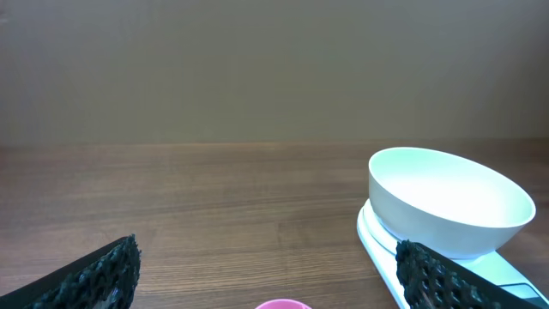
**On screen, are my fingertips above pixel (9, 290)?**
yes

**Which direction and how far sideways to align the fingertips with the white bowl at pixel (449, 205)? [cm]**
right 23.1

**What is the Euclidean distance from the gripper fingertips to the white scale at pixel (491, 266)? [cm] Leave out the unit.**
33.4

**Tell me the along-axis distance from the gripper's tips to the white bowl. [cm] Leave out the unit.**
22.9

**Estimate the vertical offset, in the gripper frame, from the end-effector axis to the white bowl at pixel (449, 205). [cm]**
down 14.9

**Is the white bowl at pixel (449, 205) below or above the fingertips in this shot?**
above

